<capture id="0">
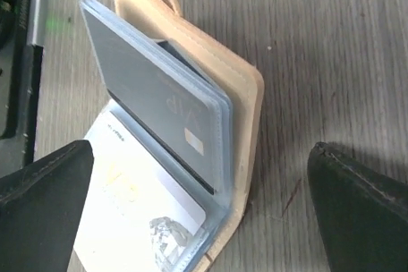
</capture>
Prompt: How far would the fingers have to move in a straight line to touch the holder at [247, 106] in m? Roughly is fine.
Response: 0.04 m.

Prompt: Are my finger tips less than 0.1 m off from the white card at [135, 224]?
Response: Yes.

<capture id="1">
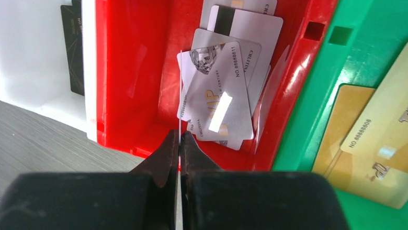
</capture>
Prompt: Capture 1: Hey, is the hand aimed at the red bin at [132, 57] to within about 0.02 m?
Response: No.

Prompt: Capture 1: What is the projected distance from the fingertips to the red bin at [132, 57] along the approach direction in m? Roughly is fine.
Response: 0.05 m.

